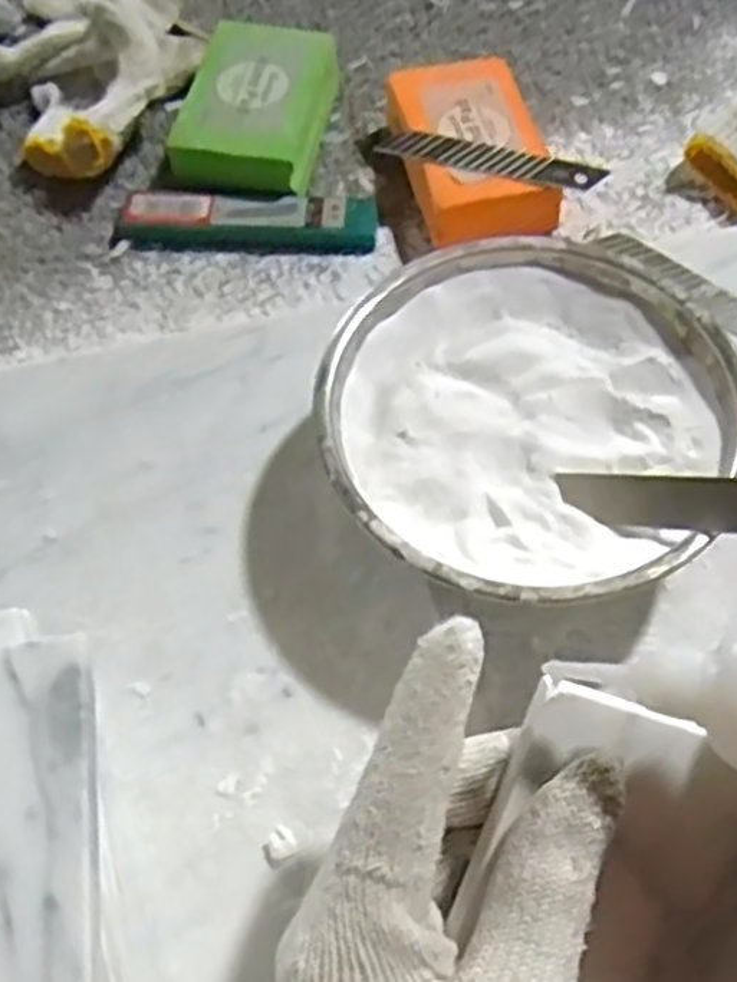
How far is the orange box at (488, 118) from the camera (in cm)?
45.1
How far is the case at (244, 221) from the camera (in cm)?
43.6
